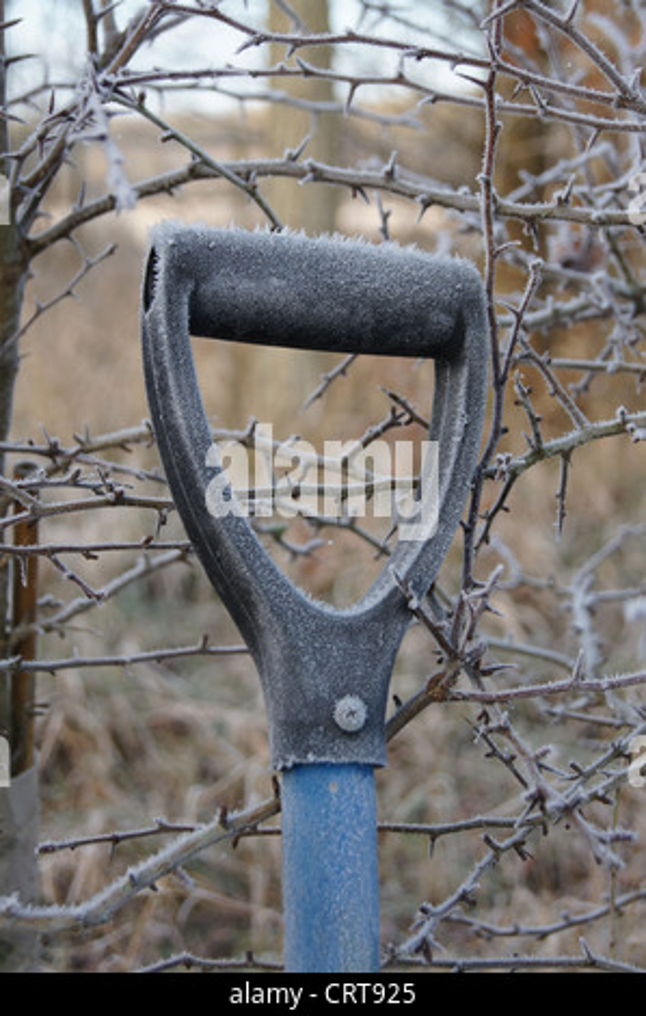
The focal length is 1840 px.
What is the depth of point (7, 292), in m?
0.85
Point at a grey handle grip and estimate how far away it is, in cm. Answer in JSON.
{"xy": [325, 323], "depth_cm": 67.6}
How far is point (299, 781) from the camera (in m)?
0.65
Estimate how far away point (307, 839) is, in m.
0.64
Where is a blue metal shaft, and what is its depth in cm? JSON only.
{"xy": [329, 870], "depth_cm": 63.6}
